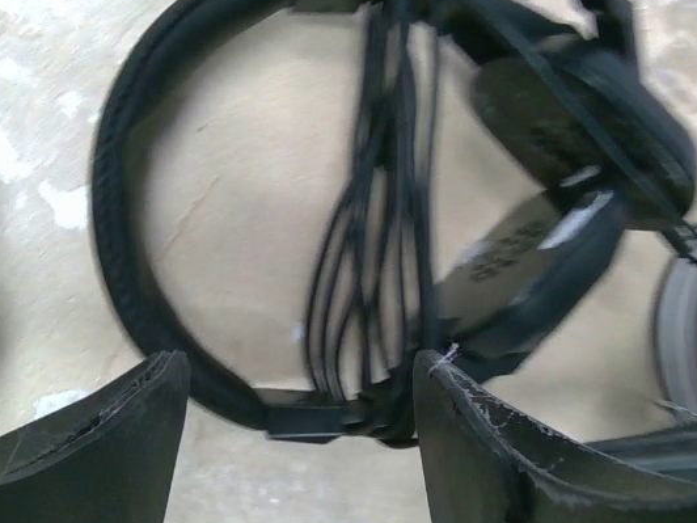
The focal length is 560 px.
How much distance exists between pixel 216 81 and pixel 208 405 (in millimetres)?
111

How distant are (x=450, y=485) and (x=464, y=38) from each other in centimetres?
15.5

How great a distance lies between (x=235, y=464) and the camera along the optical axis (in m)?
0.207

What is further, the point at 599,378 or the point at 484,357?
the point at 599,378

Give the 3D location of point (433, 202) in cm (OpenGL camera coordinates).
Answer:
(3.4, 2.4, -23.2)

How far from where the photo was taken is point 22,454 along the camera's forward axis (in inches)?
3.01

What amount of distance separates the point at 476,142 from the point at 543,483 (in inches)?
7.51

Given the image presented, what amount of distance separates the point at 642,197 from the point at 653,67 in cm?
11.9

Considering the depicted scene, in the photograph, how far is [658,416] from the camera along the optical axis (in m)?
0.287

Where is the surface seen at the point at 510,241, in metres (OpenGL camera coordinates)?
(0.060, 0.007, -0.213)

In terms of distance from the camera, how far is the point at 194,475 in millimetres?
202

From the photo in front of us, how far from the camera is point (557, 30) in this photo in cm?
19.2

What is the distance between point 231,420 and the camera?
0.182 m

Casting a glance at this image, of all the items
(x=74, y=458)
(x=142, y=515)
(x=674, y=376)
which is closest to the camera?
(x=74, y=458)

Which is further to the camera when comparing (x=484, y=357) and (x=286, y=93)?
(x=286, y=93)

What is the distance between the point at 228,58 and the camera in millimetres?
198

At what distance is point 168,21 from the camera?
172 millimetres
